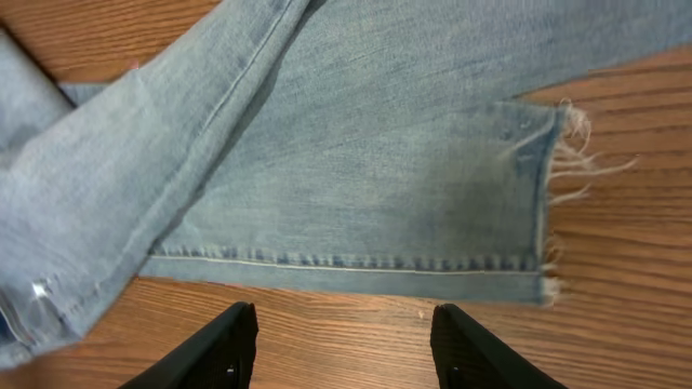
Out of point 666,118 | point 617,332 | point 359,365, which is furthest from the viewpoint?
point 359,365

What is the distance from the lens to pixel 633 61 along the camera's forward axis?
0.176 metres

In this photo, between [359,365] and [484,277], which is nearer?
[484,277]

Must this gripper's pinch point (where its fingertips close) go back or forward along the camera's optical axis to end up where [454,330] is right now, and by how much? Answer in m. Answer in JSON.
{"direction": "back", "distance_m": 0.018}

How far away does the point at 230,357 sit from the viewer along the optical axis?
0.077 metres

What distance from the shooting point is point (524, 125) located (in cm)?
20.0

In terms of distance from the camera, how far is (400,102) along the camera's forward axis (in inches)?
8.68

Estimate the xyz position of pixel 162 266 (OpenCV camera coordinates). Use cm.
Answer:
(-17.1, 7.0, 33.1)

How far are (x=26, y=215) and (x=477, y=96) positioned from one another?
43.0cm

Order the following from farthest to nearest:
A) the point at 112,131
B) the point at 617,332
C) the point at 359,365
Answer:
the point at 112,131, the point at 359,365, the point at 617,332

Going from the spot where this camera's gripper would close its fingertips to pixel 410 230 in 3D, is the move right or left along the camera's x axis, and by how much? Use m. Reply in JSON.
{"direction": "right", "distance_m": 0.046}

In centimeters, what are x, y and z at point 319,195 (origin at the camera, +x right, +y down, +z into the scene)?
(-1.7, 0.2, 25.5)

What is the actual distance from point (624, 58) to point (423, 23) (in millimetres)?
105

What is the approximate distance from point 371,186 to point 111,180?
241 millimetres

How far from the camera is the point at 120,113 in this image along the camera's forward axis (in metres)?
0.297

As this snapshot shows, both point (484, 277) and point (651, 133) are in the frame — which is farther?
point (484, 277)

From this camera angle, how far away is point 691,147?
0.176 meters

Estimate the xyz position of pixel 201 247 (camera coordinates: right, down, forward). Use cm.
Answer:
(-12.4, 4.8, 30.7)

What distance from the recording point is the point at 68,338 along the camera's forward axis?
0.412 m

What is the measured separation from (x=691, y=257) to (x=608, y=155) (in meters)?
0.069

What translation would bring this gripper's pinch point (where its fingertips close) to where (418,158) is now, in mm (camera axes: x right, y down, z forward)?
(49, -57, 130)

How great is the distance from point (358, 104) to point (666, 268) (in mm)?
199

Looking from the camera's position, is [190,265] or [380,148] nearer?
[380,148]

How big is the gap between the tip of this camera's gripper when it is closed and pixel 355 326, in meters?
0.190

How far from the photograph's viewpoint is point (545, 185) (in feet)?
0.664

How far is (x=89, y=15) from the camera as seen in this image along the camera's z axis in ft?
0.970
